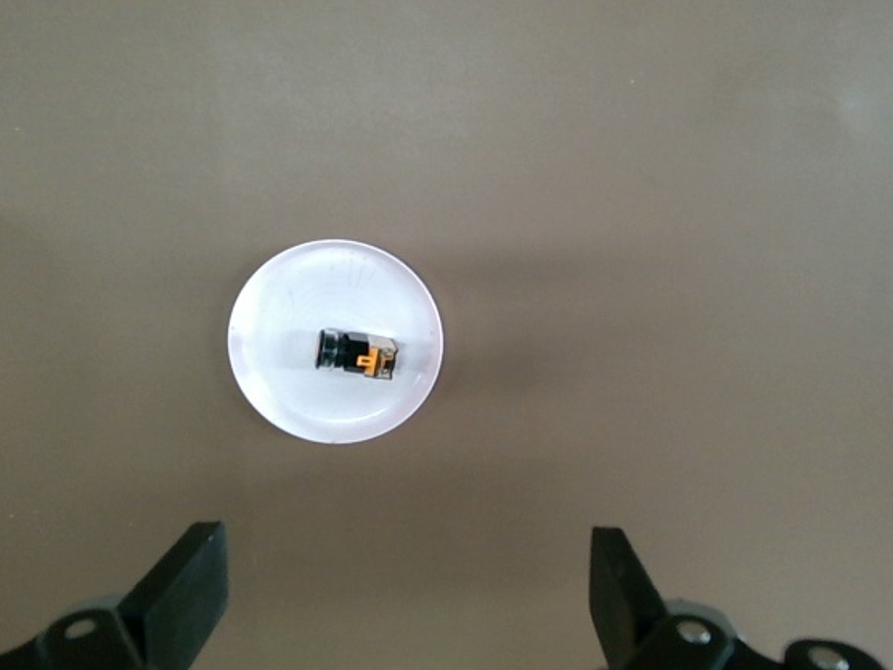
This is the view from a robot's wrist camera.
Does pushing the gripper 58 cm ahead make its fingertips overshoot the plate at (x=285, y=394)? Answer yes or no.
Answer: yes
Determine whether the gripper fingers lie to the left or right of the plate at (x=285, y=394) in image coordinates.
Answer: right
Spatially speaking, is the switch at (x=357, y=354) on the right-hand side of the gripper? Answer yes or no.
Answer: no
